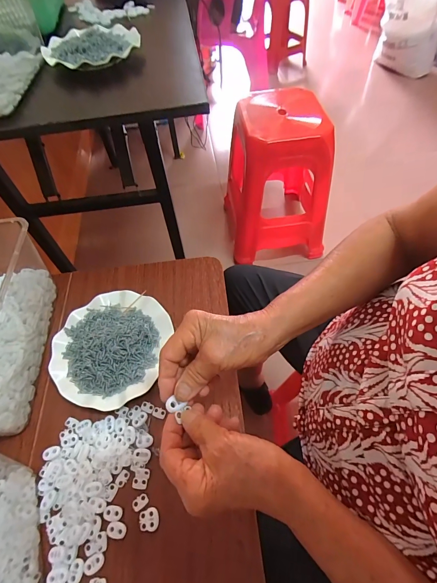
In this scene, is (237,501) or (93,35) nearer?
(237,501)

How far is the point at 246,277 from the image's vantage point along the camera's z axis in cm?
59.3

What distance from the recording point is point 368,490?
25.7 centimetres

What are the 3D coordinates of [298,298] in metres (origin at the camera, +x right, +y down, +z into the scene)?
(0.079, 0.007, 0.297)

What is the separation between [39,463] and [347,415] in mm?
390

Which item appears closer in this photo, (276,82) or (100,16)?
(100,16)

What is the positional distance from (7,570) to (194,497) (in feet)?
0.959

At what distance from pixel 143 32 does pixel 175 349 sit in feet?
2.254

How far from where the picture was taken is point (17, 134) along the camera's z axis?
0.487 metres

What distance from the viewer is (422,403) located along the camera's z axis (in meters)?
0.196

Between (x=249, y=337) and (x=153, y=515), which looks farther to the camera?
(x=153, y=515)

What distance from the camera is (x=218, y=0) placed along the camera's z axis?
144.3 centimetres

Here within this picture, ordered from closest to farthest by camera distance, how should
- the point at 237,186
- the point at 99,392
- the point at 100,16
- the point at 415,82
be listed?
the point at 99,392
the point at 100,16
the point at 237,186
the point at 415,82

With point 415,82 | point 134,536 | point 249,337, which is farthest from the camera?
point 415,82

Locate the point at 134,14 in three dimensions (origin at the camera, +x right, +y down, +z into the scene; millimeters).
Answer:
(-211, -696, 760)

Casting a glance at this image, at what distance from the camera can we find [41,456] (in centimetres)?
40.2

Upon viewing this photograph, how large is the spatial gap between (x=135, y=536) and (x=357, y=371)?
31.5 cm

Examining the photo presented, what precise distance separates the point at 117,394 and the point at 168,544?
0.186m

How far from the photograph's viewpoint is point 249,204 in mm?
1020

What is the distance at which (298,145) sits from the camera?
87.9 centimetres

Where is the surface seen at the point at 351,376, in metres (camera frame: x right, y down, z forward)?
(0.127, 0.082, 0.290)

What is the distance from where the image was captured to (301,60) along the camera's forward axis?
2.233 metres

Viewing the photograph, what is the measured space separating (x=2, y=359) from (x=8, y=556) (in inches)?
9.15
